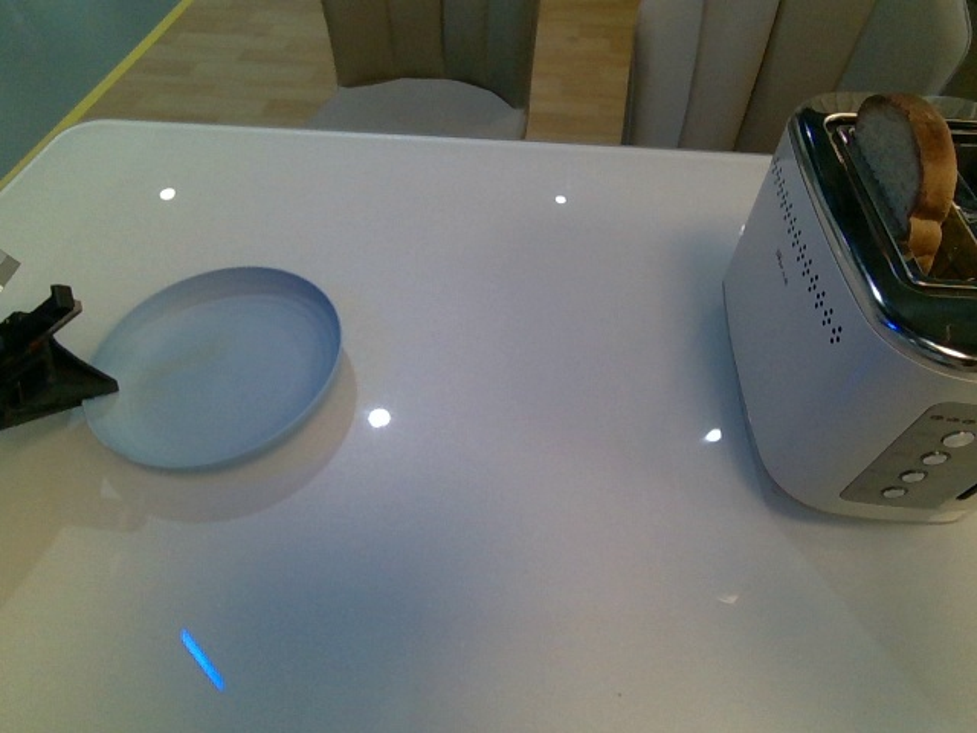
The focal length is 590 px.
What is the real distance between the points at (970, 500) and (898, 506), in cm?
4.3
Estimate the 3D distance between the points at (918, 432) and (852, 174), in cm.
16.1
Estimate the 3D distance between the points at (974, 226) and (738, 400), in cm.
19.1
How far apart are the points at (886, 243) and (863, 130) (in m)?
0.093
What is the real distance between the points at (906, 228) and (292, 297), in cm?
46.7
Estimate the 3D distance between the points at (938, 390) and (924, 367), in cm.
1.3
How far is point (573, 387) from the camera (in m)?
0.514
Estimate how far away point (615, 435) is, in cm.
48.9
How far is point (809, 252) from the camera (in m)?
0.362
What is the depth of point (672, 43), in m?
0.952
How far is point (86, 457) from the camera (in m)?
0.459
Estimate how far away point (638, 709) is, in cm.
36.1
